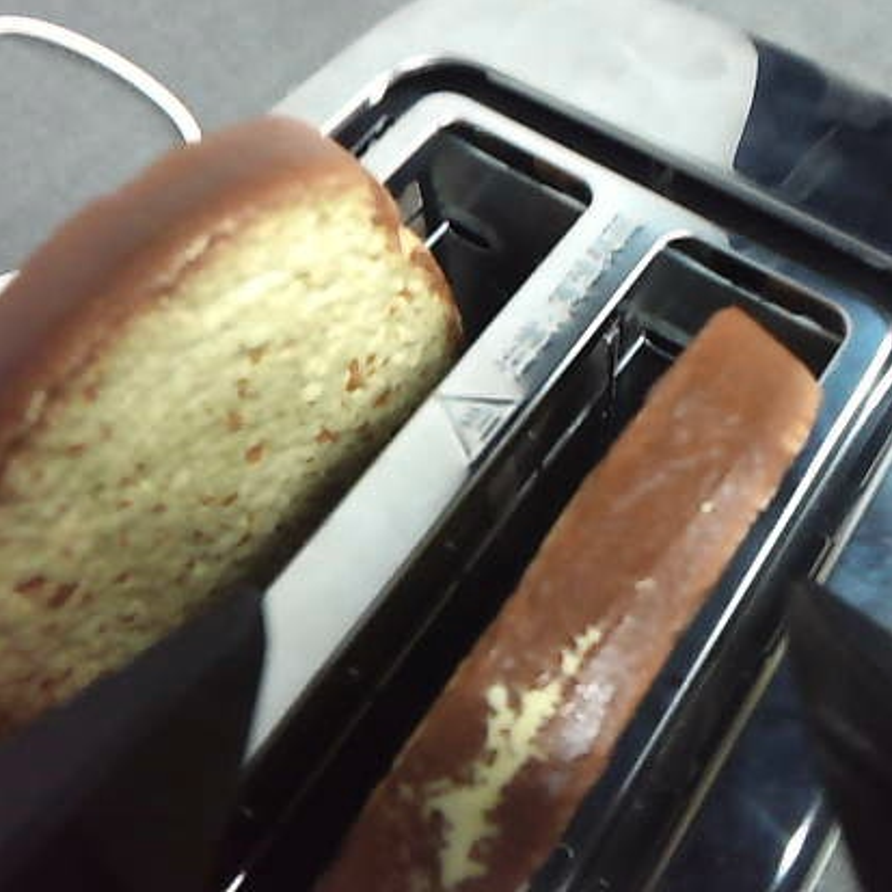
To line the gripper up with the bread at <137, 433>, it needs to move 6 cm left.
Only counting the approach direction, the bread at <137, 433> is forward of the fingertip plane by 2 cm.
